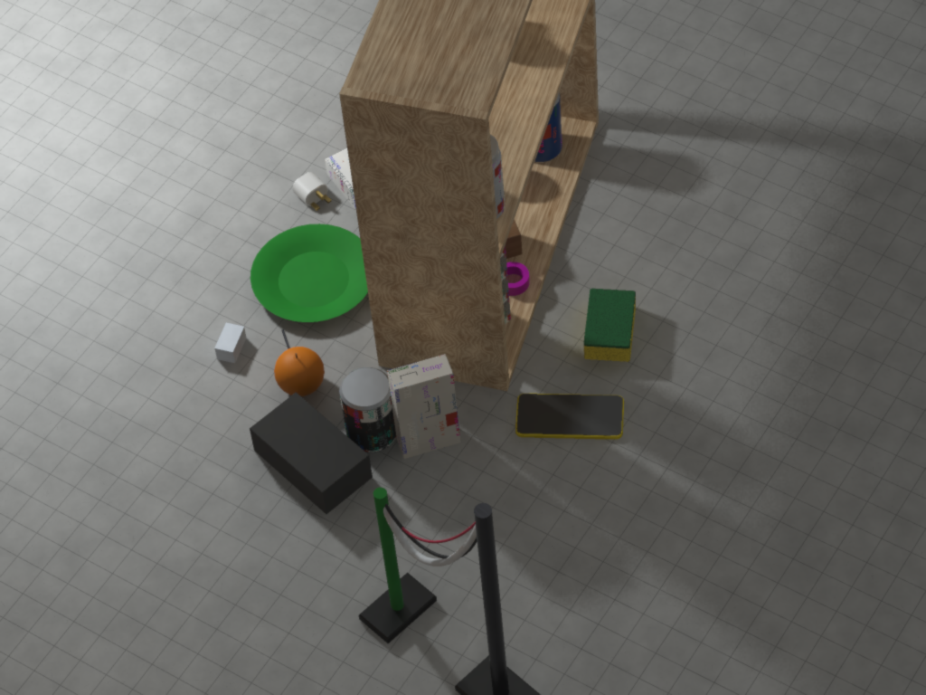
Input: Camera-to-box at <311, 452> range? Answer in m. Digits only.
Output: 3.67
Input: Need the closer of the spot at <398, 628> and the spot at <215, 124> to the camera.
Output: spot at <398, 628>
Input: Now find how far the box at <311, 452> is from the charger at <311, 190>. Answer in m. Digits only.
Output: 0.50
Input: Say how far the spot at <398, 628> is from the spot at <150, 587>. Answer in m. Digits only.
Output: 0.35
Input: Guess how far the charger at <311, 190> is from the lens. Answer in m. Digits only.
Output: 3.99
Input: the depth at the spot at <351, 52>? Answer in m. Digits only.
Output: 4.19
Input: If I'm looking through this camera, how far away is the spot at <731, 289>? Answer in m. Digits only.
Output: 3.87
